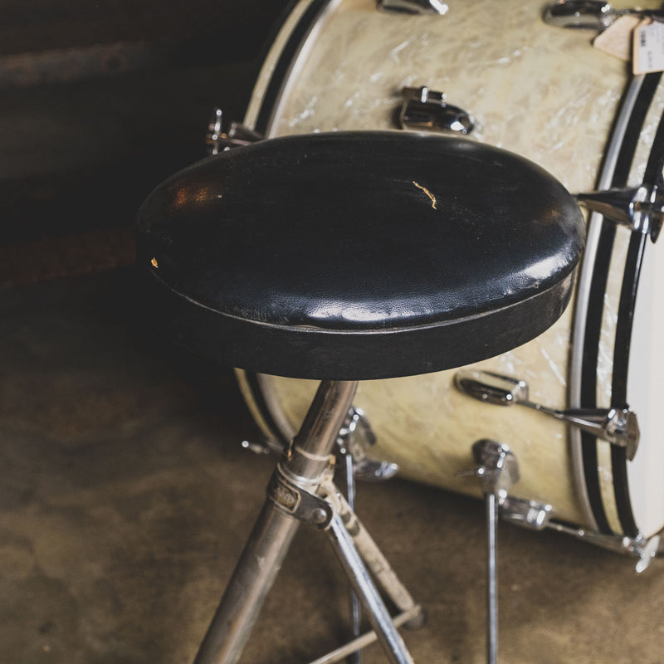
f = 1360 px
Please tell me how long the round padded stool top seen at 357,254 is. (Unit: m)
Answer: 0.275 meters
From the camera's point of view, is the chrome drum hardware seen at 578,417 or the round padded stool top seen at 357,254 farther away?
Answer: The chrome drum hardware
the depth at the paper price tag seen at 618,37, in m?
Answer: 1.070 meters
